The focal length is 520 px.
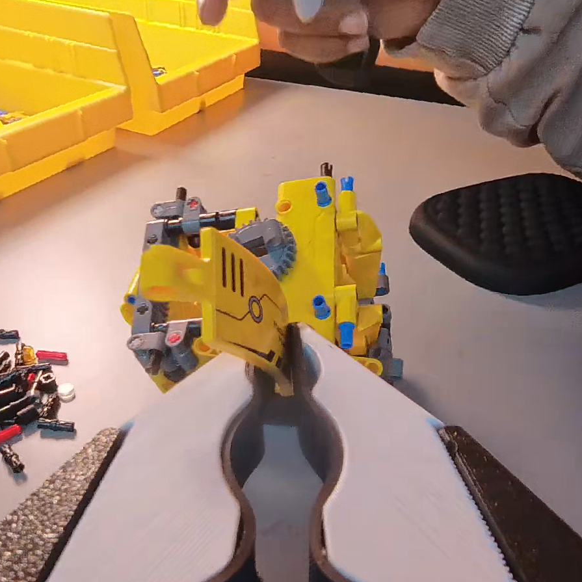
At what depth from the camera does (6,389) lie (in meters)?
0.247

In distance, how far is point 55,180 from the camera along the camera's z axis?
461 mm

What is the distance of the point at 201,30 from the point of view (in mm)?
678

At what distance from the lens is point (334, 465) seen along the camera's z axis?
0.310ft

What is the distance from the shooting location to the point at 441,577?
64 mm

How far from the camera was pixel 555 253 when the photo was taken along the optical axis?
362 millimetres

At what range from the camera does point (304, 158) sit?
52.8 cm

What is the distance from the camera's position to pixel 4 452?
0.223m

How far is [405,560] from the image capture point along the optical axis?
6.7cm
